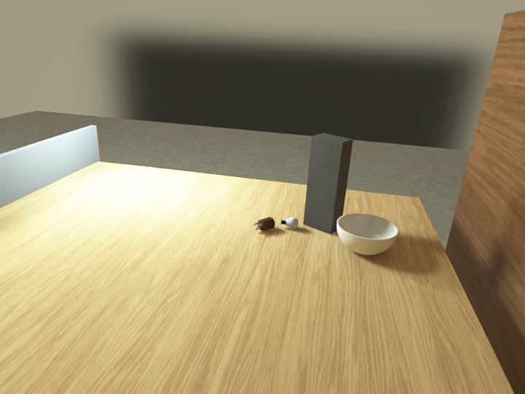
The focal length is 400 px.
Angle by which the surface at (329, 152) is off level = 90°
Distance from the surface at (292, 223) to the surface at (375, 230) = 8 in
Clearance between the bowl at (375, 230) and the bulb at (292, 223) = 4 in
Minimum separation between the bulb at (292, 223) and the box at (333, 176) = 1 in
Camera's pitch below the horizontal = 22°
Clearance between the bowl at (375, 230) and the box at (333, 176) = 1 in
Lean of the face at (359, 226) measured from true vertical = 28°
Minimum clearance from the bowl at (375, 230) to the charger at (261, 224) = 6 in
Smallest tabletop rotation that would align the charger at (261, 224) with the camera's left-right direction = 39°
